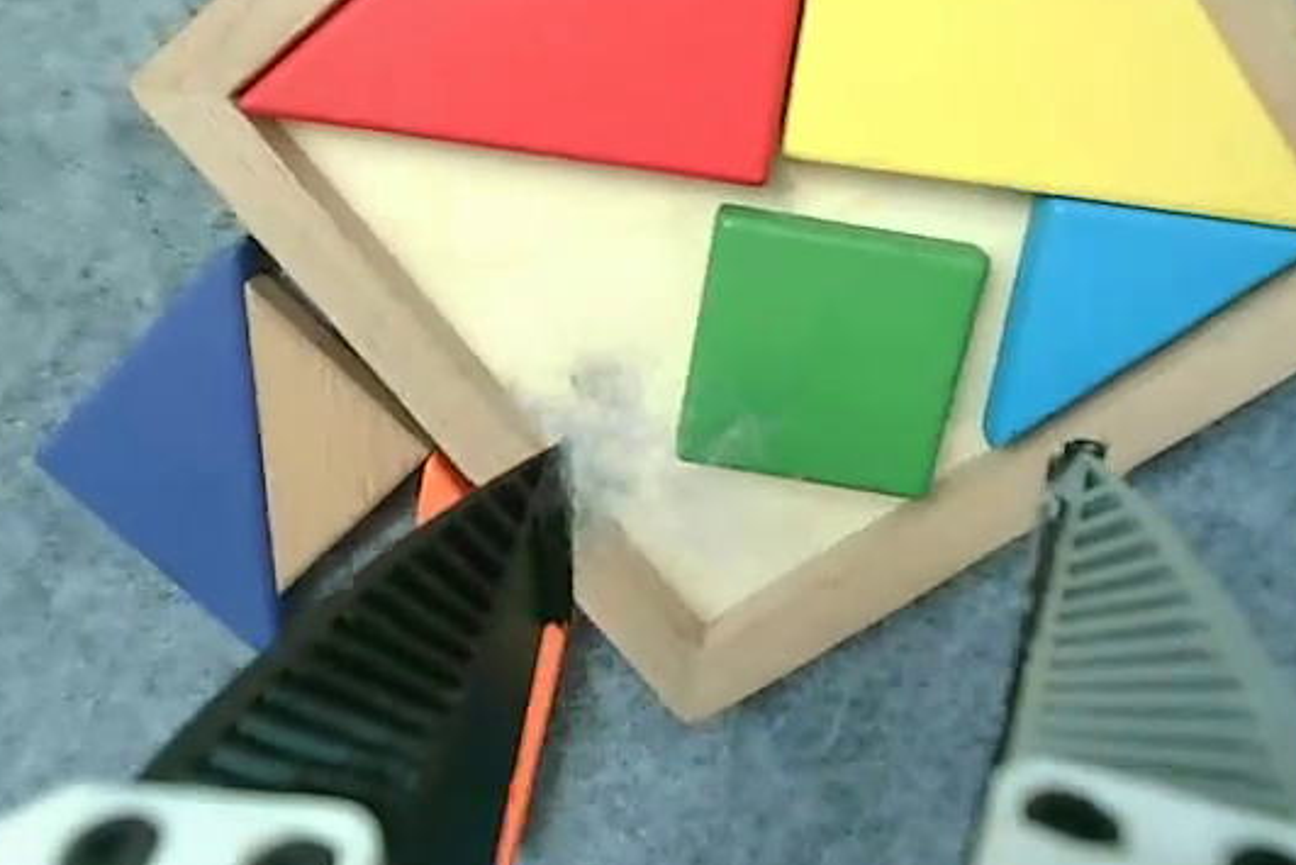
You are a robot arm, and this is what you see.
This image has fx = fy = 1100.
Is the green square thinner than 5.3 cm across? Return a boolean. Answer: true
From the green square at pixel (834, 349) to the tray at pixel (870, 559): what is the 3D move in camera-relative left/right, up/down and forward/back? No need to be exact. Answer: right by 1 cm, down by 3 cm and forward by 1 cm
